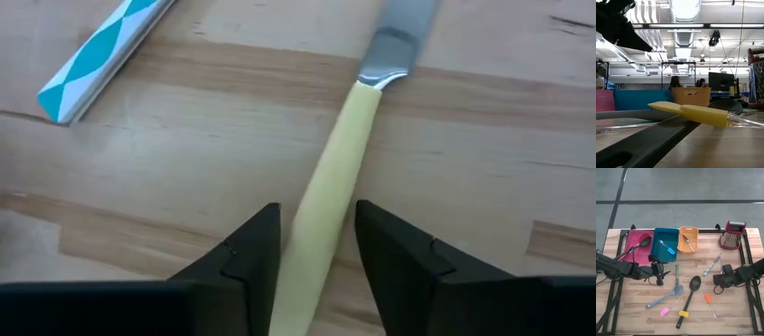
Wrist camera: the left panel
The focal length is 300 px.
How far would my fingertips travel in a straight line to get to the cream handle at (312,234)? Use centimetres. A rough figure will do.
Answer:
approximately 2 centimetres
